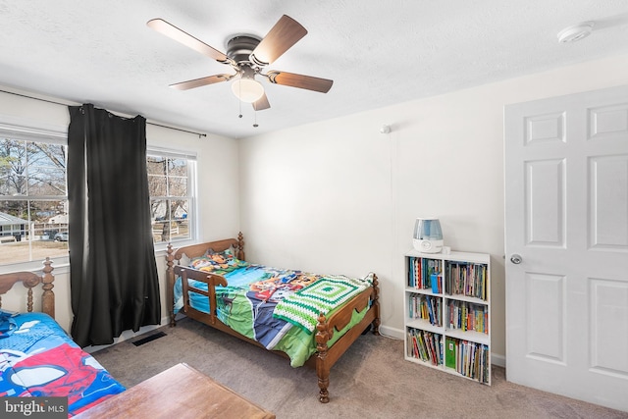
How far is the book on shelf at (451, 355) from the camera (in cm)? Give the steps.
Endpoints: (450, 337), (450, 368)
Physical size: about 25.4 cm
Apparent size = 368 - 337 = 31 px
Focal length: about 270 px
Depth = focal length * physical size / apparent size = 270 * 25.4 / 31 = 221.2 cm
